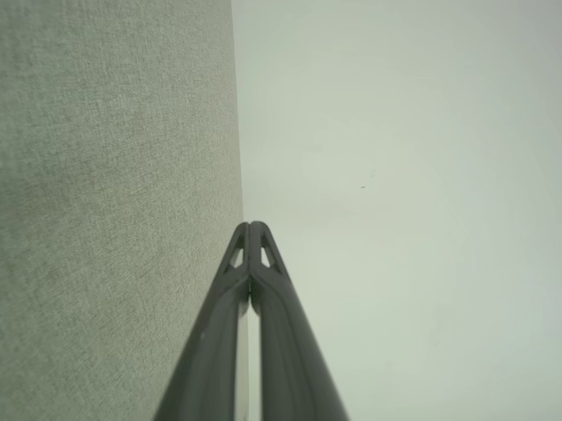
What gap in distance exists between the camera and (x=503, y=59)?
39.6 cm

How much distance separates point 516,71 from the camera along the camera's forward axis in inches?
15.84

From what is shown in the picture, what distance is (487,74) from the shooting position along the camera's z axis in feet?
1.322

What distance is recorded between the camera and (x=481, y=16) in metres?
0.380
